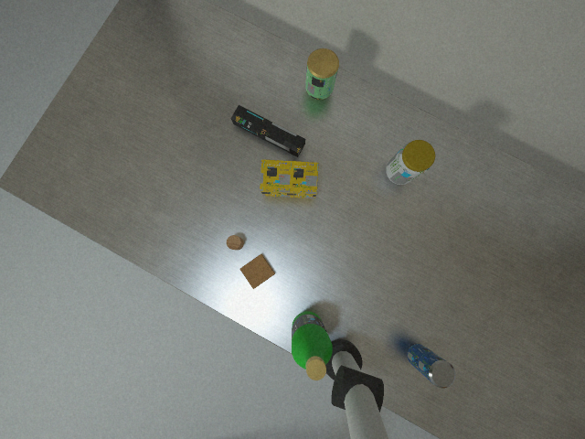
what depth is the can at pixel x=321, y=73 at
Round it. Spell it out. -> seventy-five centimetres
what depth is the spot at x=266, y=264 at
Round it. Spell it out. -> seventy-nine centimetres
what depth is the spot at x=338, y=413 at
Round it. Spell it out. -> one hundred forty centimetres
what depth is the bottle at pixel x=311, y=344 at
Round it. Spell it out. -> fifty-six centimetres
what depth is the box at pixel x=289, y=178 at
Round it. Spell it out. -> seventy-five centimetres
what depth is the spot at x=207, y=315 at
Round it. Spell it out. -> one hundred forty-five centimetres
